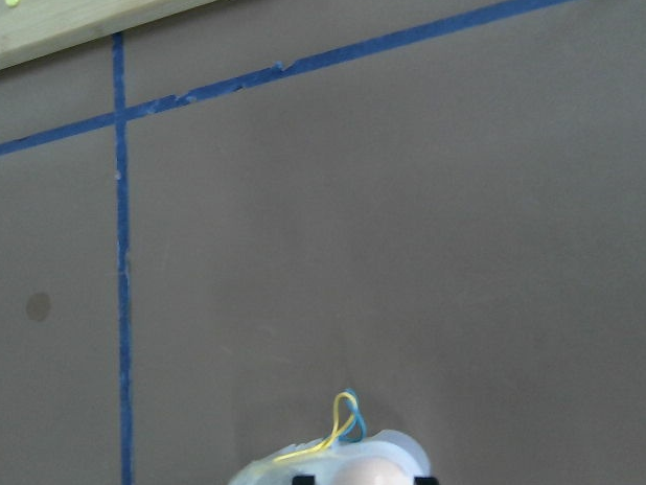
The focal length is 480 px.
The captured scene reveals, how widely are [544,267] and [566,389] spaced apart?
63 mm

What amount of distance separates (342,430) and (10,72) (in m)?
0.385

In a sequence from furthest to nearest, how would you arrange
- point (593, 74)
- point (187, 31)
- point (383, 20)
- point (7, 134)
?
point (7, 134)
point (187, 31)
point (383, 20)
point (593, 74)

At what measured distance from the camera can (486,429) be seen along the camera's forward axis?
0.838ft

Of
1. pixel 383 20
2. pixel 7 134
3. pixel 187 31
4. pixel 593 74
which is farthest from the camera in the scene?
pixel 7 134

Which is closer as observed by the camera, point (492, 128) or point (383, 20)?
point (492, 128)

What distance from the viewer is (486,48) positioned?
0.278 meters

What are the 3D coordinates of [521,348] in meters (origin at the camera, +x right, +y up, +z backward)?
(0.104, -0.056, -0.255)

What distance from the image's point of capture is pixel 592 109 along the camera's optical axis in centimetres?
25.7

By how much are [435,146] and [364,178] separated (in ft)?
0.148

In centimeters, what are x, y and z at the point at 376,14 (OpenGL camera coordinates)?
(3.4, 14.3, -30.2)

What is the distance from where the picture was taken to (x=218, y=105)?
1.083 ft

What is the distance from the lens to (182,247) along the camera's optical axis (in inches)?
12.86

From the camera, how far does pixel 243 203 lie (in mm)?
316

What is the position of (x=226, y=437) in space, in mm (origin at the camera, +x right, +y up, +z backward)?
(-60, -121, -301)

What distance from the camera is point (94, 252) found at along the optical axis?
0.349 metres

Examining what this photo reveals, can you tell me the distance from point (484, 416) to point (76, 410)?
27.2 cm

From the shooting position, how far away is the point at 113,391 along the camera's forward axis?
33.1cm

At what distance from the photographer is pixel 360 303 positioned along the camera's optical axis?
28.4 centimetres

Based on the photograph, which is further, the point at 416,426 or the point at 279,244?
the point at 279,244

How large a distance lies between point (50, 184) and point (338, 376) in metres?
0.264

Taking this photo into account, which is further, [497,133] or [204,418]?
[204,418]

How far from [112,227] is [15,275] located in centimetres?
9.6
